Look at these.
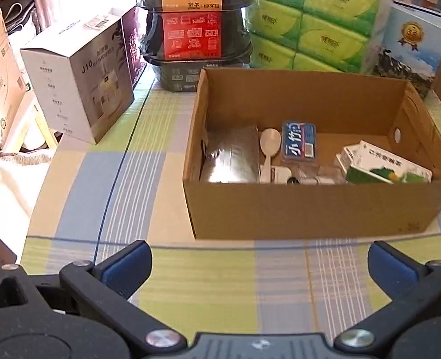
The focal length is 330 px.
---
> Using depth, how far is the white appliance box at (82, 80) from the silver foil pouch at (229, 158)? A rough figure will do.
255 mm.
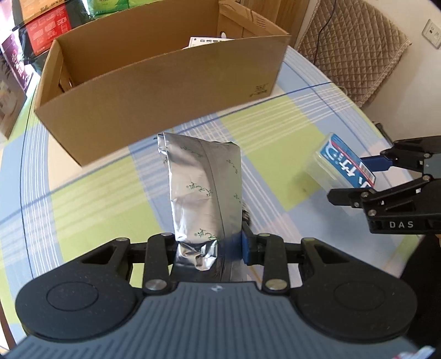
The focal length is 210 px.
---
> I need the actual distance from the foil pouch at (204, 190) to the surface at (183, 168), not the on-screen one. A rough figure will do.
16 mm.
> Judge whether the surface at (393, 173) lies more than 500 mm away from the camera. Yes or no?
No.
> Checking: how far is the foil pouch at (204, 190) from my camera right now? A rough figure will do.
107 mm.
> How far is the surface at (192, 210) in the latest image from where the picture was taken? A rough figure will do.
104 mm.
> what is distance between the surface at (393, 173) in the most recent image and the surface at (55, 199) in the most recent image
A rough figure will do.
588 mm.
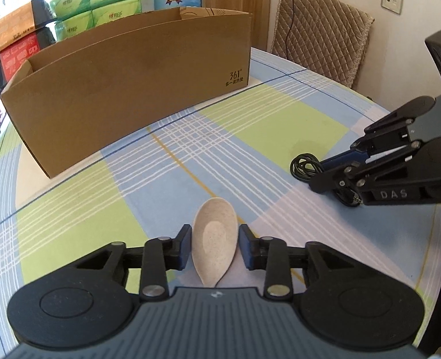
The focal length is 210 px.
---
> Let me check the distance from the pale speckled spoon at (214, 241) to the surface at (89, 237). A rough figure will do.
114 mm.
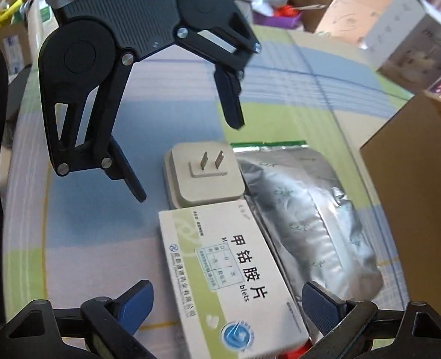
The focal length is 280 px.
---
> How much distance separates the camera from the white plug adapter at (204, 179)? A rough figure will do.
202 mm.
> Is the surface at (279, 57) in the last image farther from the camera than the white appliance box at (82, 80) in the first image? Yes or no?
No.
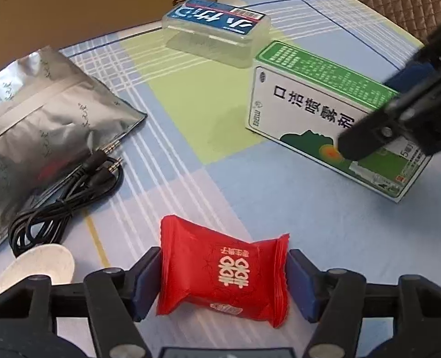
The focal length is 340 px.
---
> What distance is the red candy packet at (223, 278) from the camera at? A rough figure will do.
130 mm.
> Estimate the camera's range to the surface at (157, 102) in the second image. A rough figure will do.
234 mm.
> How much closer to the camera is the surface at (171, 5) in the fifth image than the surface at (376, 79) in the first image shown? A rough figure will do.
146 mm.
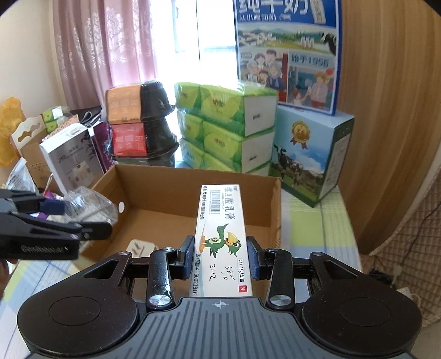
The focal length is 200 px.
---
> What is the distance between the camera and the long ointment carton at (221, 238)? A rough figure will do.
119 mm.
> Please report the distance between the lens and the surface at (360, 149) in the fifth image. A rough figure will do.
155 mm.
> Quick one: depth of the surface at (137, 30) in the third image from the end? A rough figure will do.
118 mm.
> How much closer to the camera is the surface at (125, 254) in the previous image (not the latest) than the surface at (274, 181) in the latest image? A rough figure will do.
155 mm.
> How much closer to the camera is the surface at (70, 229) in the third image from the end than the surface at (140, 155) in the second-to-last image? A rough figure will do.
30 mm.
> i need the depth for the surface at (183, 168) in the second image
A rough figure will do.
105 mm.
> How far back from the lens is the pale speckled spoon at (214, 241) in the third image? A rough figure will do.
149 mm.
